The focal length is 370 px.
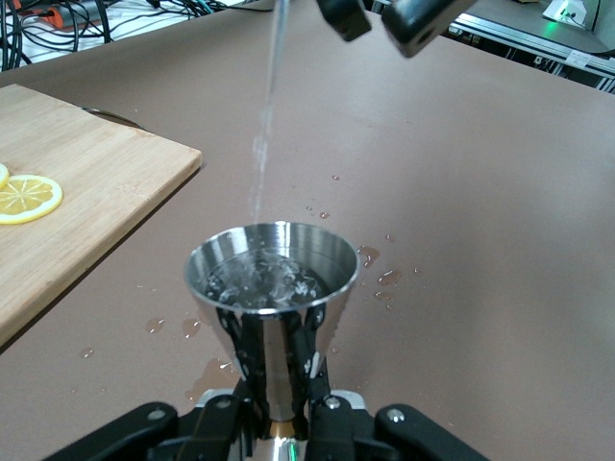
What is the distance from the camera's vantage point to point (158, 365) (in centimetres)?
25.1

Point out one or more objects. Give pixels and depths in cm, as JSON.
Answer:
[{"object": "small steel cup", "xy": [273, 288], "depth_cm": 11.9}]

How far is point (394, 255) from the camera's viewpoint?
38.0 cm

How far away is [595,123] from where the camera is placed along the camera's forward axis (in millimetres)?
848

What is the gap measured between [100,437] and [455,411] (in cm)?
25.0

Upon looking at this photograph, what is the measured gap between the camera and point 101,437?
0.326ft

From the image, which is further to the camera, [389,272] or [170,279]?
[389,272]

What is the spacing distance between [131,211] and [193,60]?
1.325ft

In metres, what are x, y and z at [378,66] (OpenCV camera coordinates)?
(0.145, -0.362, 0.800)

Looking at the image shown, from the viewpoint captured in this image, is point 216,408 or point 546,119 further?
point 546,119

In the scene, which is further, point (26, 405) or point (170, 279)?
point (170, 279)

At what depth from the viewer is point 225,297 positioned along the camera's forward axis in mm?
113

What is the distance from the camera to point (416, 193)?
473 mm

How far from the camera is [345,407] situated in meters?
0.12

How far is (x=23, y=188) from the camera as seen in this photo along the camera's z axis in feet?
1.01

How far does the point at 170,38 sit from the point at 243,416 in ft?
2.37

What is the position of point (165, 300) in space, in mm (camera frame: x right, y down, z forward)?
(-112, 51, 287)

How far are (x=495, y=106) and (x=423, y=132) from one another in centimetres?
28.7
